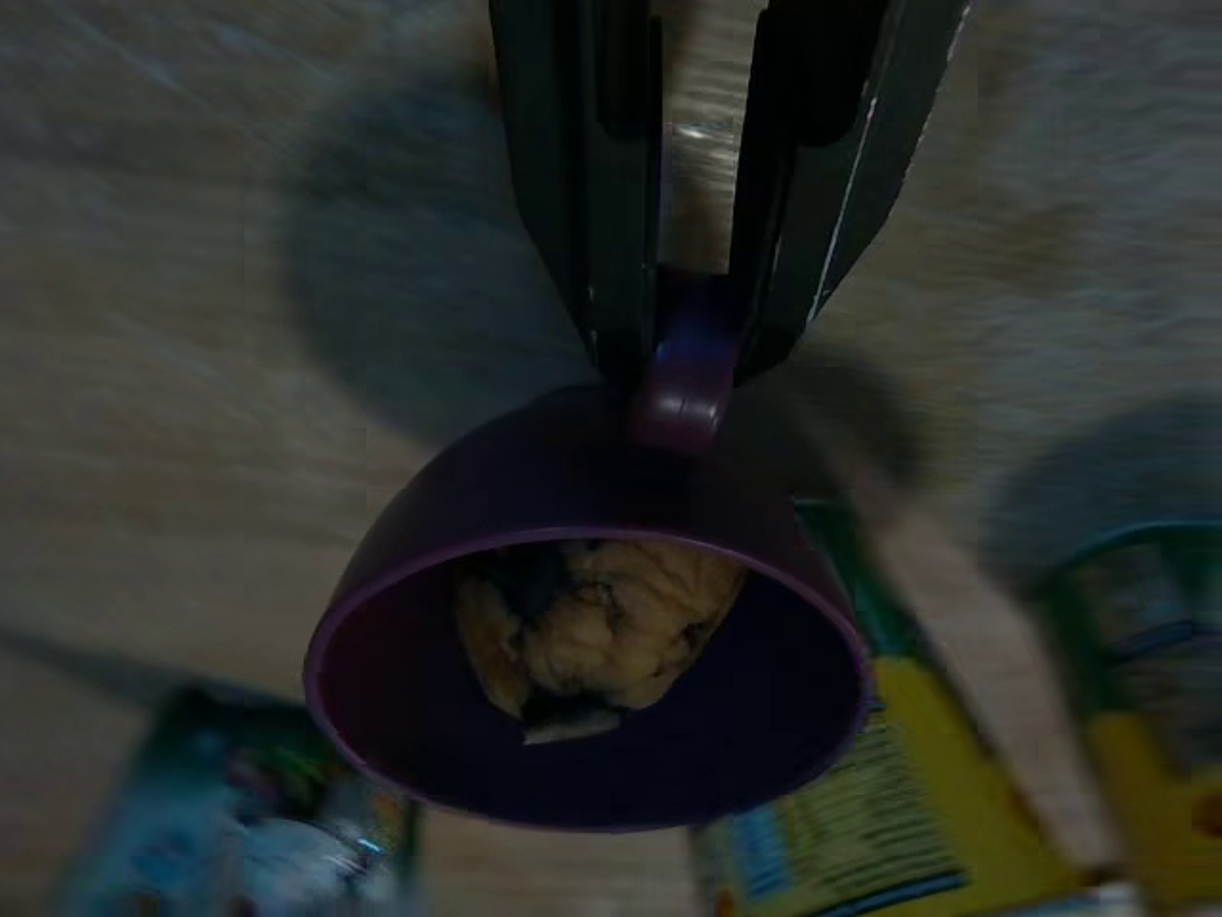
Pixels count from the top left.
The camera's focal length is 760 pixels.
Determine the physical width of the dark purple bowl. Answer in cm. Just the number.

9.2

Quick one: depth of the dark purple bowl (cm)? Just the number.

16.5

